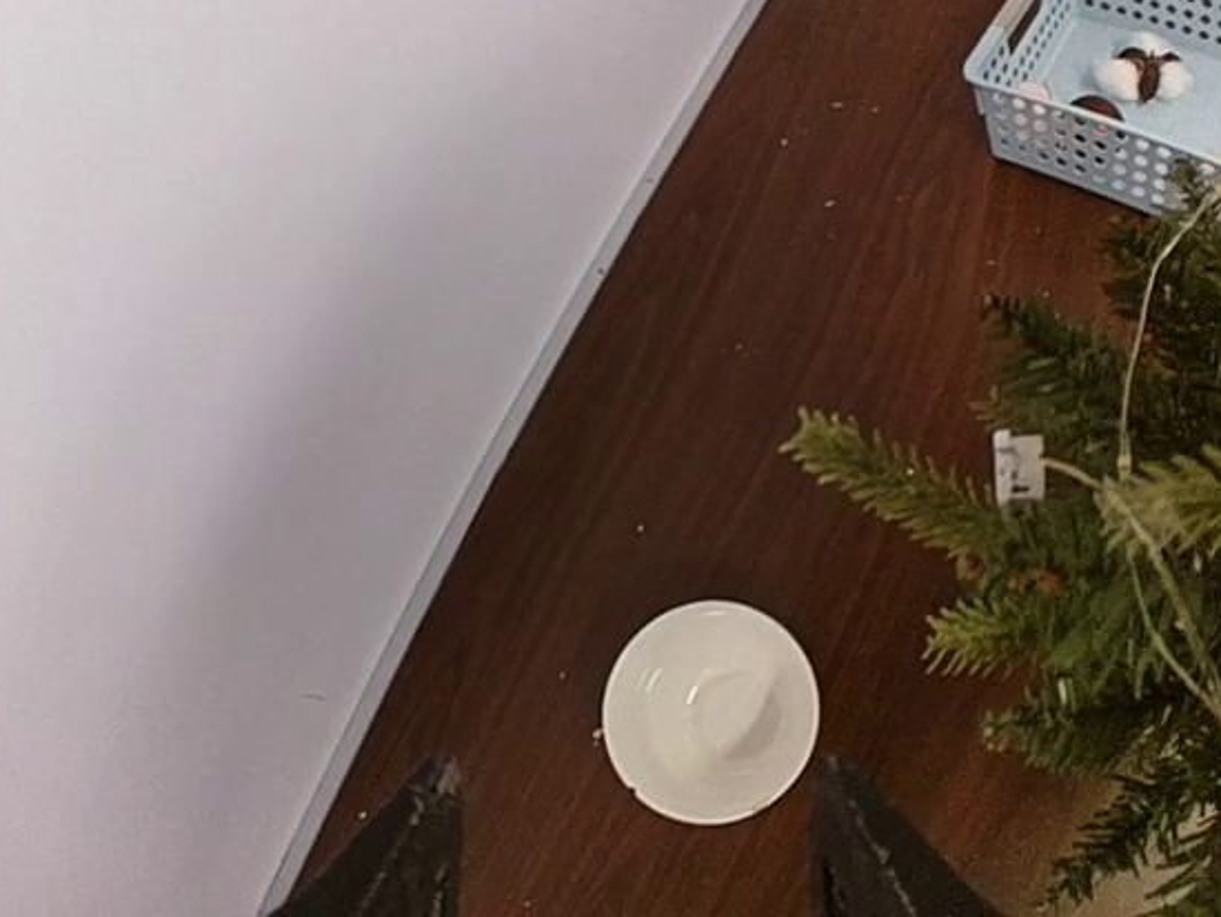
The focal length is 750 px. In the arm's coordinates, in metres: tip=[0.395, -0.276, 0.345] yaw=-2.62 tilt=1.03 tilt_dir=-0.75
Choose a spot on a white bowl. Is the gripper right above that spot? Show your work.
White bowl: pixel (711, 689)
Spot straight below the gripper: (911, 789)
Error right in the image ≈ -0.107 m
Error up in the image ≈ 0.067 m
Image right, in the arm's axes = (cos(yaw), sin(yaw)) = (cos(-2.62), sin(-2.62)) = (-0.867, -0.498)
Image up, in the arm's axes = (-sin(yaw), cos(yaw)) = (0.498, -0.867)
Move = error right * image right + error up * image up = -0.107 * (-0.867, -0.498) + 0.067 * (0.498, -0.867) = (0.126, -0.005) m
Goal = tip + move = (0.395, -0.276) + (0.126, -0.005) = (0.521, -0.281) m
Distance to move = sqrt(0.126^2 + (-0.005)^2) = 0.126 m
Lined up (within 0.02 m)? 0.126 >= 0.02, so no
